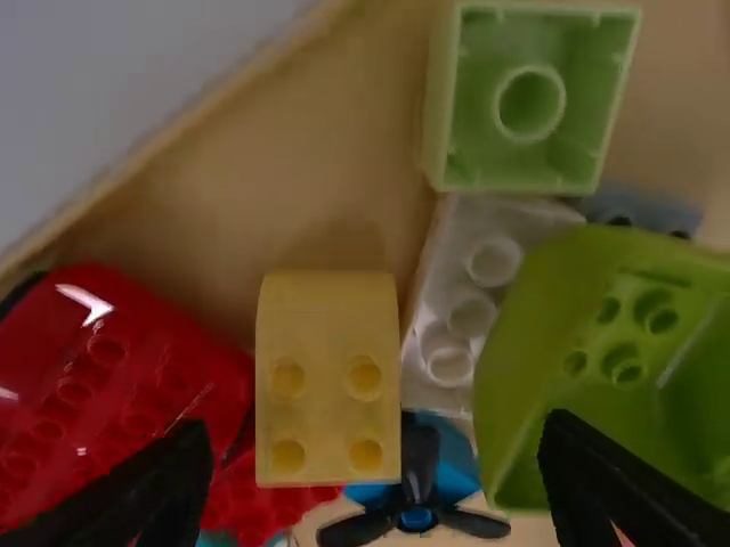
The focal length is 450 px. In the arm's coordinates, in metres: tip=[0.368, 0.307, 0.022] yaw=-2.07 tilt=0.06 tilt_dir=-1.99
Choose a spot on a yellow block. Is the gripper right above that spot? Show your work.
Yellow block: at (327, 406)
Going straight down, the gripper lands at: (375, 419)
Offset right in the picture ≈ -0.010 m
Offset up in the picture ≈ 0.002 m
Picture right, in the arm's axes = (cos(yaw), sin(yaw)) = (cos(-2.07), sin(-2.07)) = (-0.479, -0.878)
Picture up, in the arm's axes = (-sin(yaw), cos(yaw)) = (0.878, -0.479)
Move = offset right × picture right + offset up × picture up = -0.010 × (-0.479, -0.878) + 0.002 × (0.878, -0.479) = (0.007, 0.008) m
Goal = tip + move = (0.368, 0.307) + (0.007, 0.008) = (0.375, 0.315) m
Length of the move = √(0.007² + 0.008²) = 0.011 m
Lined up (within 0.02 m)? 0.011 < 0.02, so yes
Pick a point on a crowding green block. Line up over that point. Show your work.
Crowding green block: at (532, 331)
Going straight down, the gripper lands at: (375, 419)
Offset right in the picture ≈ 0.036 m
Offset up in the picture ≈ 0.018 m
Picture right, in the arm's axes = (cos(yaw), sin(yaw)) = (cos(-2.07), sin(-2.07)) = (-0.479, -0.878)
Picture up, in the arm's axes = (-sin(yaw), cos(yaw)) = (0.878, -0.479)
Move = offset right × picture right + offset up × picture up = 0.036 × (-0.479, -0.878) + 0.018 × (0.878, -0.479) = (-0.001, -0.040) m
Goal = tip + move = (0.368, 0.307) + (-0.001, -0.040) = (0.367, 0.267) m
Length of the move = √((-0.001)² + (-0.040)²) = 0.040 m
Lined up already (within 0.02 m)? 0.040 ≥ 0.02, so no
